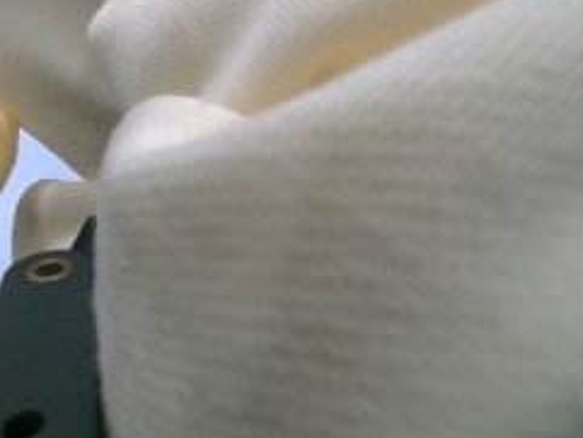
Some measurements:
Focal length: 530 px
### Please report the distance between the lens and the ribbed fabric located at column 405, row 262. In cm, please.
About 5 centimetres

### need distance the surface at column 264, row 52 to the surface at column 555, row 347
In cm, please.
About 4 centimetres

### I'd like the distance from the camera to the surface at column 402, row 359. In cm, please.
About 5 centimetres

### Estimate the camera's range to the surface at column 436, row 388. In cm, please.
About 5 centimetres

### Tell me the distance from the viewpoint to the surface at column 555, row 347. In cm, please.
About 5 centimetres

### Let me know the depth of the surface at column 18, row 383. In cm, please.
About 6 centimetres

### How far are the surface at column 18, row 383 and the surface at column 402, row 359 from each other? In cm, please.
About 4 centimetres

